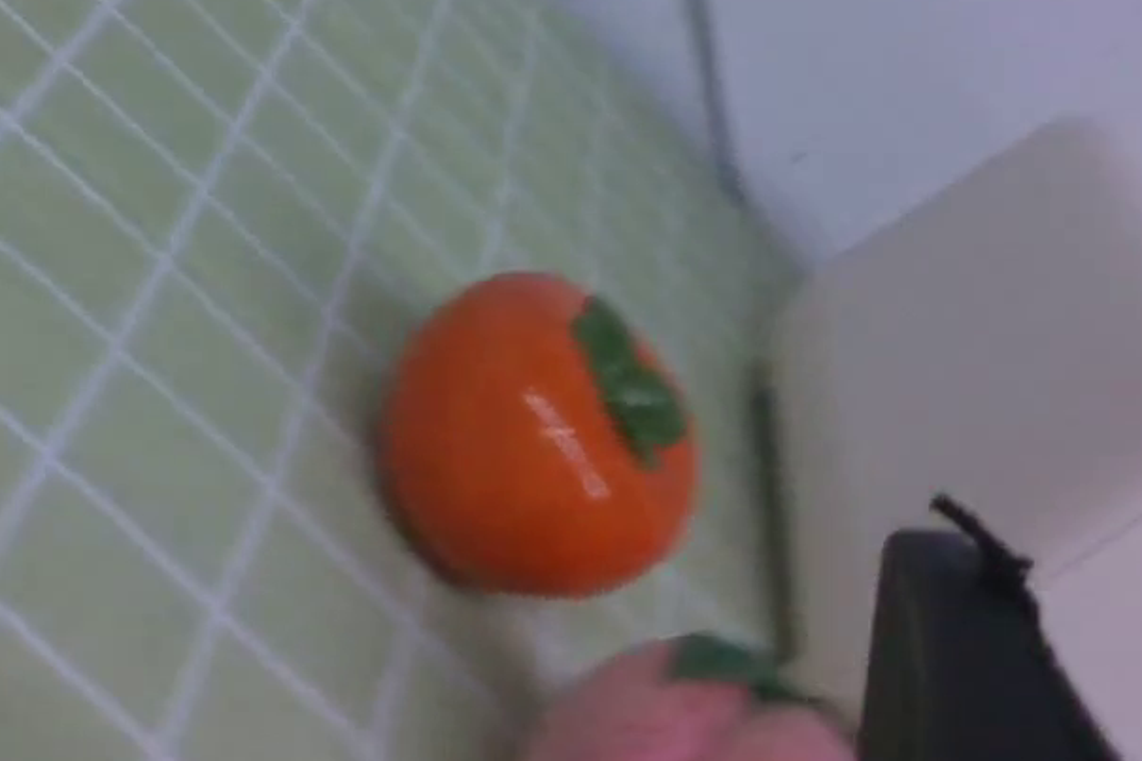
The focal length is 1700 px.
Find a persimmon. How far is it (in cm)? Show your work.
Pixel: (529, 431)
Edge pixels: (440, 308), (622, 581)
Size in the image = √((622 − 440)² + (581 − 308)²) = 328 px
True size ≈ 7.6 cm
Depth = focal length × true size / size in the image = 1700 × 7.6 / 328 = 39.4 cm
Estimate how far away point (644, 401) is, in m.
0.39
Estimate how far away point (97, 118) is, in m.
0.44
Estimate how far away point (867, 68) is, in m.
0.78
